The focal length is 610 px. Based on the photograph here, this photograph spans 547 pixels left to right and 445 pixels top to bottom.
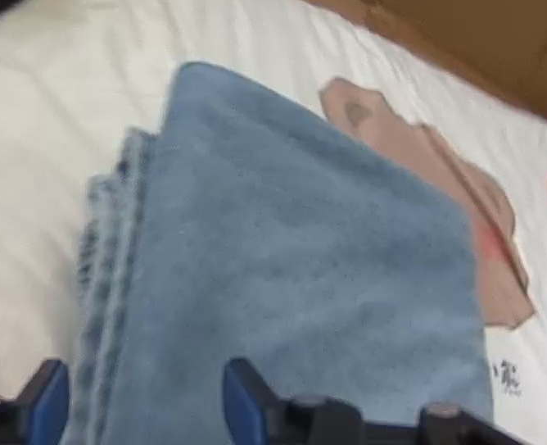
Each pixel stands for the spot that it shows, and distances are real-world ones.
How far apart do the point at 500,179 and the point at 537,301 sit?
5.09 inches

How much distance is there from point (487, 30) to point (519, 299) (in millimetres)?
366

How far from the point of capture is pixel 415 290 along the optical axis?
12.54 inches

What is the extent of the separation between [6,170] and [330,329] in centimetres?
18.2

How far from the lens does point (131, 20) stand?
40.9cm

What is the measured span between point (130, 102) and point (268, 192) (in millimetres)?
140

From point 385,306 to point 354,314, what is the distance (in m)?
0.02

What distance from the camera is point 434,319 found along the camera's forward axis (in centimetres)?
31.9

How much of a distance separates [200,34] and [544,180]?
0.39 m

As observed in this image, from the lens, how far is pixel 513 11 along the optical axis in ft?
2.14

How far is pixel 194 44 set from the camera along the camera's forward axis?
430 mm

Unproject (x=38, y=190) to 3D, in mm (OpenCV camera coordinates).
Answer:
(-121, -17, 297)

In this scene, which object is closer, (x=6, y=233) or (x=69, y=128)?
(x=6, y=233)

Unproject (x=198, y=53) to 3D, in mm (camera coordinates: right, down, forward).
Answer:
(-52, -123, 427)

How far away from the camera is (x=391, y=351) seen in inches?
11.52

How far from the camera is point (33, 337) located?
9.92 inches

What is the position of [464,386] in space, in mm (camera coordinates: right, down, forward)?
(107, 87, 310)

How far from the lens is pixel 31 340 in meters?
0.25

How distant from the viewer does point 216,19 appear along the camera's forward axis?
462mm
